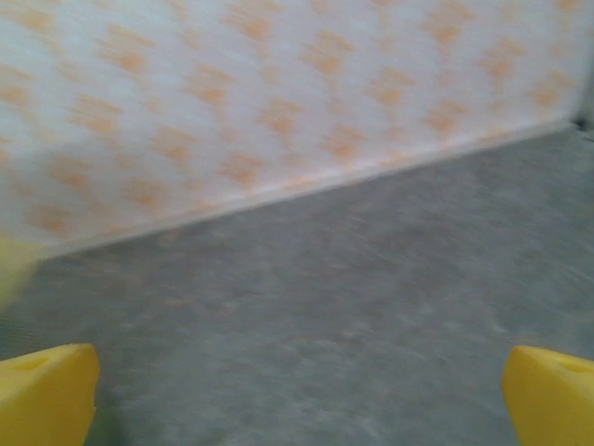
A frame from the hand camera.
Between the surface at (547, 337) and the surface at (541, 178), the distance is 21.2 cm.
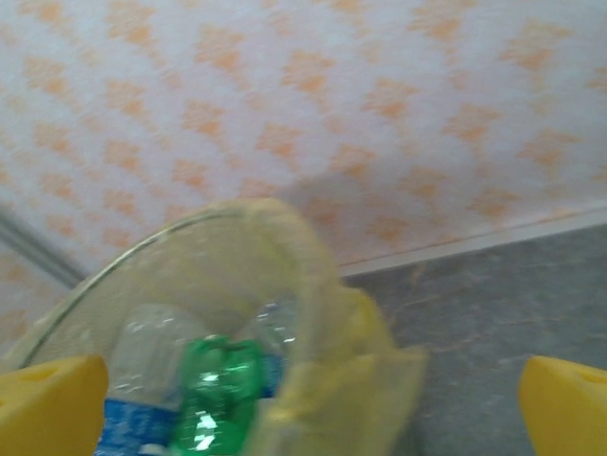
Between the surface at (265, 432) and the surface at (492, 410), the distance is 31.2 cm.
